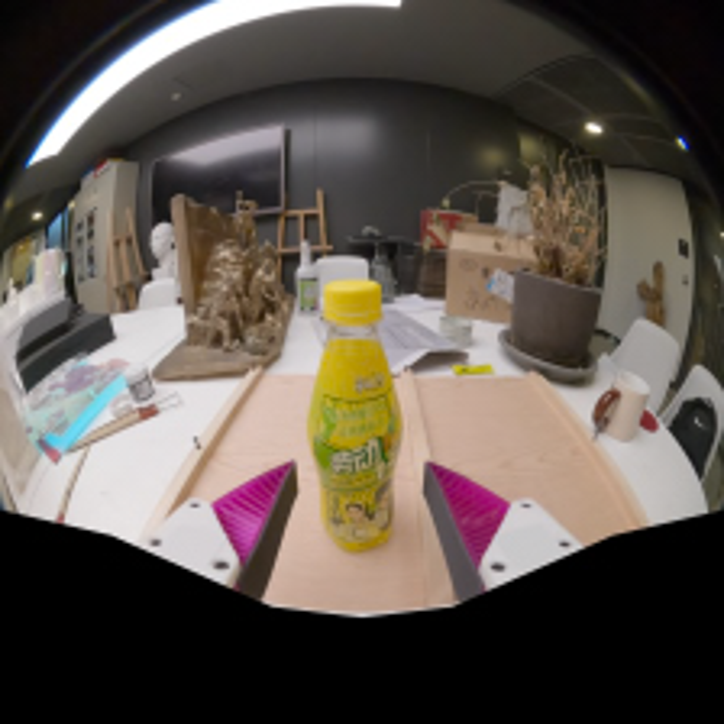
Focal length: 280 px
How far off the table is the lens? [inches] The camera is at 9.9 in.
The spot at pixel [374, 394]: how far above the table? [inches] Its height is 6.6 in.
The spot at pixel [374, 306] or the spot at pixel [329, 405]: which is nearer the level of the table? It's the spot at pixel [329, 405].
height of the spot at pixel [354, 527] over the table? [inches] It's 2.0 in up.
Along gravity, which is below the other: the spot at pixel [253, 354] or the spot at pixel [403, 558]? The spot at pixel [403, 558] is lower.
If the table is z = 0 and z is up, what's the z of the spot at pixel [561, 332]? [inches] It's 4.0 in up.
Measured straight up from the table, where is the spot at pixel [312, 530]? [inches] It's 0.0 in up.
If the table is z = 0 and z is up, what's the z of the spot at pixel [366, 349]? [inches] It's 7.6 in up.
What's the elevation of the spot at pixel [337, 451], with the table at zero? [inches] It's 5.4 in up.
